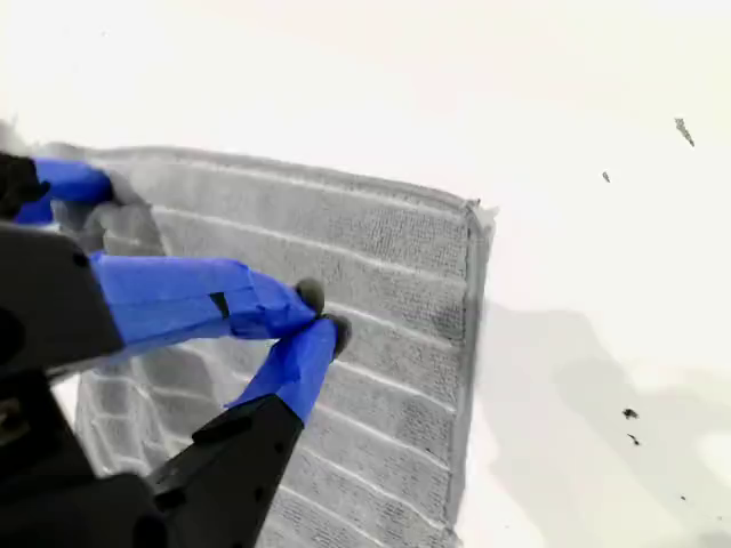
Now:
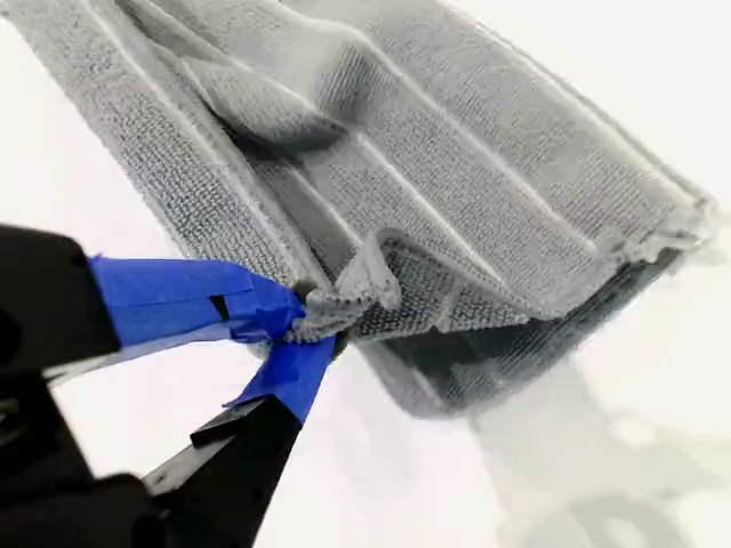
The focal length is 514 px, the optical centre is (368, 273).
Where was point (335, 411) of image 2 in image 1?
out of view
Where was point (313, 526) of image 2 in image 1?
out of view
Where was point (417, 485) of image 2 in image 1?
out of view
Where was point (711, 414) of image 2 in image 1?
out of view
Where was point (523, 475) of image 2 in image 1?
out of view
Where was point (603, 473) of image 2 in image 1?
out of view
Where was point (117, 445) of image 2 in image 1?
out of view
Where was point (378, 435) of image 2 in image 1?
out of view
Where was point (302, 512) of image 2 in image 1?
out of view
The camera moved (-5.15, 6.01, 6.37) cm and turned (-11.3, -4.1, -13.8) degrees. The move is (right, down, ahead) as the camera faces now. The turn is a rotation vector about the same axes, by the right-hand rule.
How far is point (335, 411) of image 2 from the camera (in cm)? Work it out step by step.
In image 1: out of view, so can't triangulate
Depth ≈ 24.2 cm
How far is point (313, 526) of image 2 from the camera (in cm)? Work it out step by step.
In image 1: out of view, so can't triangulate
Depth ≈ 26.3 cm
